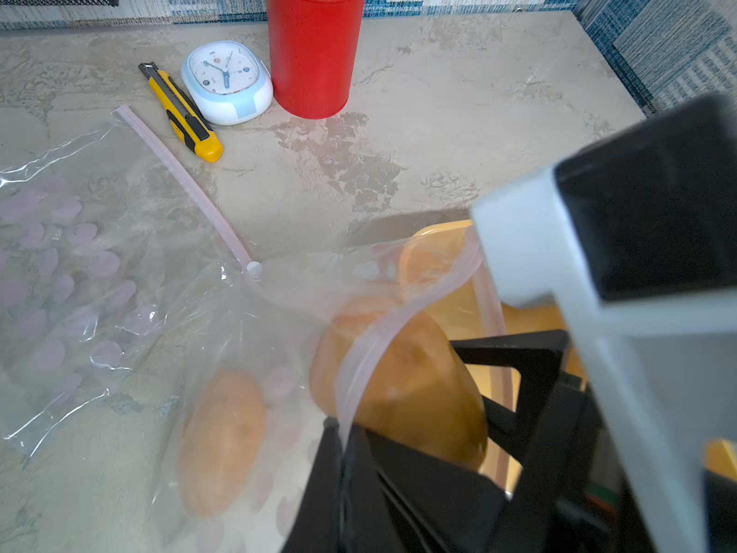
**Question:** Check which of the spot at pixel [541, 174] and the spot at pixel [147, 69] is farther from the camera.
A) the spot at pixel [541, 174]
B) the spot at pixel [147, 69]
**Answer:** B) the spot at pixel [147, 69]

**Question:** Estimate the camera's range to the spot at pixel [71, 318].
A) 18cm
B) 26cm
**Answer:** B) 26cm

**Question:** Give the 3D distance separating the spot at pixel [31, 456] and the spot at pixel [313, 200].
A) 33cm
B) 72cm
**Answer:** A) 33cm

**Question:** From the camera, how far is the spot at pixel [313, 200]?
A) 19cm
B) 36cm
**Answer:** B) 36cm

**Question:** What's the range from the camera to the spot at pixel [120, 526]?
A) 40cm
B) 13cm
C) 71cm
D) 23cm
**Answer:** D) 23cm

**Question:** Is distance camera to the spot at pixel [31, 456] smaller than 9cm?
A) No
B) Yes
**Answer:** A) No

